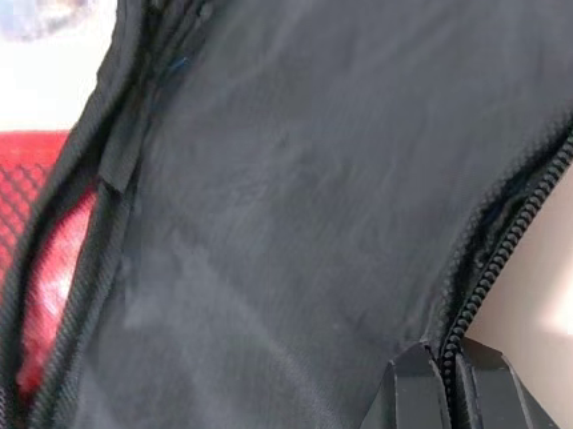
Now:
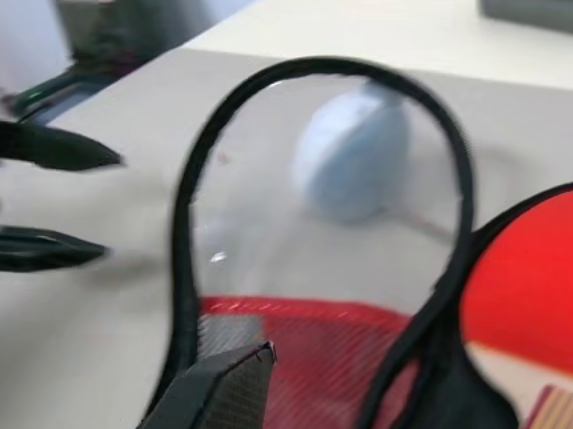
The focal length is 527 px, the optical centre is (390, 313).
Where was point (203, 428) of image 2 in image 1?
on the gripper
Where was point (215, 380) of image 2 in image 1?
on the gripper
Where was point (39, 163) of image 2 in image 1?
out of view
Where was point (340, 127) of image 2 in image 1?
out of view
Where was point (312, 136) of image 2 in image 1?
out of view
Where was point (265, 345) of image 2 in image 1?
on the gripper
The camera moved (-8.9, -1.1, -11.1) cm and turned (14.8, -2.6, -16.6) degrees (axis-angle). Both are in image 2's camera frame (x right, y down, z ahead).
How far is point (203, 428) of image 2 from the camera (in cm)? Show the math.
Match in image 1: it moves with the camera, so can't triangulate
Depth ≈ 7.0 cm
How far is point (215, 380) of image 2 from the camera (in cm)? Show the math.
Match in image 1: it moves with the camera, so can't triangulate
Depth ≈ 7.8 cm
